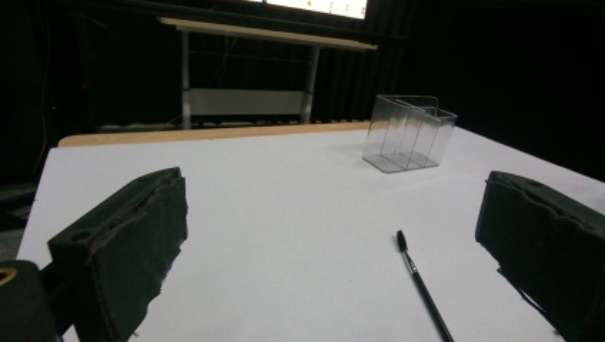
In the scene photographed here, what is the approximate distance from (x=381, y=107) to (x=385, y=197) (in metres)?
0.138

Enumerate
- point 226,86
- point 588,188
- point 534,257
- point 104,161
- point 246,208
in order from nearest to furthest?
point 534,257
point 246,208
point 104,161
point 588,188
point 226,86

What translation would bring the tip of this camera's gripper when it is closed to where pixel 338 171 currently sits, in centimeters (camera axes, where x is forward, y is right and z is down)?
(32.0, 4.2, -0.5)

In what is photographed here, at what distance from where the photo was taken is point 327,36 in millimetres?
1287

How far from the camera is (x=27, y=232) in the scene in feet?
0.798

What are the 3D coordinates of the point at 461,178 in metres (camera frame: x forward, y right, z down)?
(0.475, 0.248, 0.013)

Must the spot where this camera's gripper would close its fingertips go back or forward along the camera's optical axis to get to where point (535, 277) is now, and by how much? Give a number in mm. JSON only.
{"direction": "back", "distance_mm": 41}

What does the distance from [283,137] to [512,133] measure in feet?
3.852

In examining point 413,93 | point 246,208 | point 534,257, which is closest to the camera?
point 534,257

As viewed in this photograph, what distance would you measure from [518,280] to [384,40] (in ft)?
4.976

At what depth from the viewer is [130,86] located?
5.593 feet

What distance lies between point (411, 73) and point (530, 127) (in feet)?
2.001

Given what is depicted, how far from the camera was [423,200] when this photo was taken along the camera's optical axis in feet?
1.290

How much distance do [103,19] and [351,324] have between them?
185.1 cm

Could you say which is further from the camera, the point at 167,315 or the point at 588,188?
the point at 588,188

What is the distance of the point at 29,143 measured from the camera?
45.85 inches

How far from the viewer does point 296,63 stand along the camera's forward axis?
218.6 centimetres

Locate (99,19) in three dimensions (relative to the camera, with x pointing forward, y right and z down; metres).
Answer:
(1.509, -0.995, -0.747)

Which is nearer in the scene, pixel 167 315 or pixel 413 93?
pixel 167 315

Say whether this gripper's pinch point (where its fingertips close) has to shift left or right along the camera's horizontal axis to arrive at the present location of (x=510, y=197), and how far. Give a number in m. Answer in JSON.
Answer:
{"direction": "right", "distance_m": 0.044}

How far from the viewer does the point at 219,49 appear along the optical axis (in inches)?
73.73

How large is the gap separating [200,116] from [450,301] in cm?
192.4

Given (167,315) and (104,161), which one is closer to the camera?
(167,315)

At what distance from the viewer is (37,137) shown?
3.842 ft

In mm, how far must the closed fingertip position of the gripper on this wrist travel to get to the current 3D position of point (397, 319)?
159

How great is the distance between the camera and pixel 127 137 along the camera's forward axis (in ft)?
1.564

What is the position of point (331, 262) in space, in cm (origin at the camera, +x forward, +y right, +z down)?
(26.5, 2.6, 7.9)
